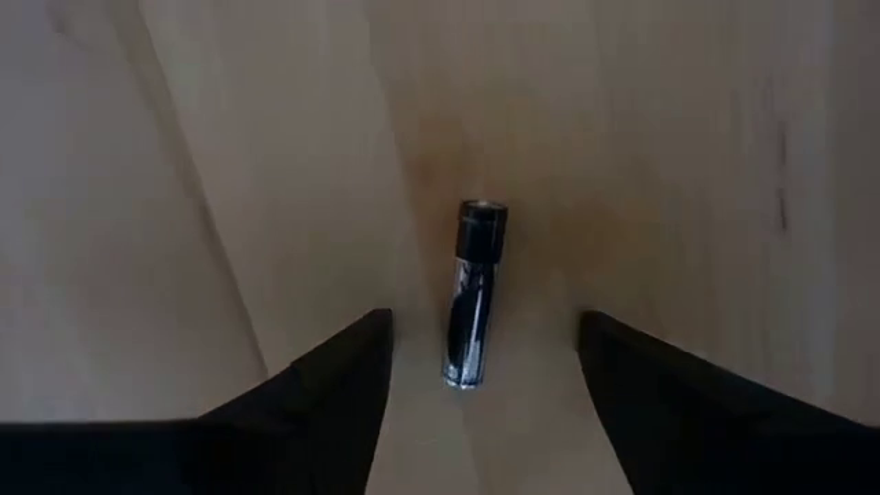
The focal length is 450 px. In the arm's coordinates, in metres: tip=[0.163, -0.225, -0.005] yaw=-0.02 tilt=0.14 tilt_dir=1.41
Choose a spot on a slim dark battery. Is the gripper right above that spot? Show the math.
Slim dark battery: at (473, 292)
Spot straight below the gripper: (484, 329)
Gap right in the image ≈ -0.003 m
Gap up in the image ≈ 0.011 m
Image right, in the arm's axes = (cos(yaw), sin(yaw)) = (cos(-0.02), sin(-0.02)) = (1.000, -0.020)
Image up, in the arm's axes = (-sin(yaw), cos(yaw)) = (0.020, 1.000)
Move = gap right · image right + gap up · image up = -0.003 · (1.000, -0.020) + 0.011 · (0.020, 1.000) = (-0.003, 0.011) m
New position = tip + move = (0.163, -0.225) + (-0.003, 0.011) = (0.160, -0.214) m
Length of the move = √((-0.003)² + 0.011²) = 0.011 m
Lined up (within 0.02 m)? 0.011 < 0.02, so yes
